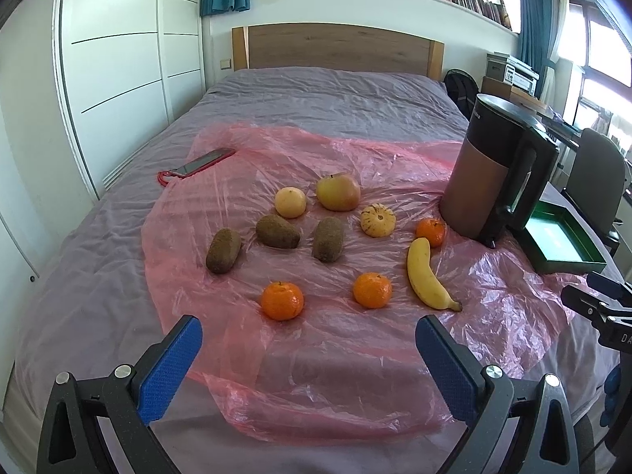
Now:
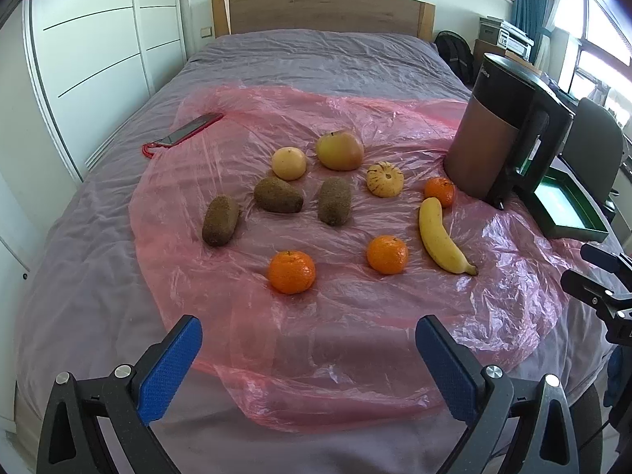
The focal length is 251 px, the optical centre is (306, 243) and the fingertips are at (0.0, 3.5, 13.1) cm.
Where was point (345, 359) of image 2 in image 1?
[322, 380]
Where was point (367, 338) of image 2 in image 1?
[343, 363]
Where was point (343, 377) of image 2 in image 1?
[319, 397]
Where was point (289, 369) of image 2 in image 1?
[270, 385]
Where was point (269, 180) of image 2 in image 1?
[270, 217]
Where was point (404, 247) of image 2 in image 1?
[388, 284]
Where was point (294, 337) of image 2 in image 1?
[278, 357]
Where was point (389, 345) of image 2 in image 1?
[364, 371]
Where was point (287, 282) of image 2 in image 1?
[276, 309]
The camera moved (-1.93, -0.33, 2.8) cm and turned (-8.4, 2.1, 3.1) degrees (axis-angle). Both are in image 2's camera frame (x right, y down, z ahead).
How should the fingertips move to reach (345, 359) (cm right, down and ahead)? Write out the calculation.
Match in image 1: (322, 380)
Lens distortion: significant, but it mostly cancels in the depth
Without the rotation = (322, 380) rotated by (8.4, -2.1, -3.1) degrees = (318, 335)
Shift in x = 318 - 345 = -27 px
Pixels from centre = 318 - 306 = 12 px
Depth = (focal length * move right - pixels from centre * move ahead) / shift = (251 * (-1.93) - 12 * 2.8) / (-27) = (-484.43 - 33.6) / (-27) = -518.03 / (-27) = 19.2 cm
Right of the camera: about 3.3 cm
Down from the camera: about 9.6 cm
From the fingertips = (right, down, depth) - fingertips = (3.3, 9.6, 19.2) - (0.0, 3.5, 13.1) = (3.3, 6.1, 6.1) cm
Between the fingers? no
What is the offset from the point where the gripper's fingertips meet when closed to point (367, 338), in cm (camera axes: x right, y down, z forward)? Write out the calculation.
Match in image 1: (343, 363)
Lens distortion: small
Without the rotation = (343, 363) rotated by (8.4, -2.1, -3.1) degrees = (337, 318)
Shift in x = 337 - 367 = -30 px
Pixels from centre = 337 - 306 = 31 px
Depth = (focal length * move right - pixels from centre * move ahead) / shift = (251 * (-1.93) - 31 * 2.8) / (-30) = (-484.43 - 86.8) / (-30) = -571.23 / (-30) = 19.0 cm
Right of the camera: about 5.0 cm
Down from the camera: about 7.7 cm
From the fingertips = (right, down, depth) - fingertips = (5.0, 7.7, 19.0) - (0.0, 3.5, 13.1) = (5.0, 4.2, 5.9) cm
Between the fingers? no
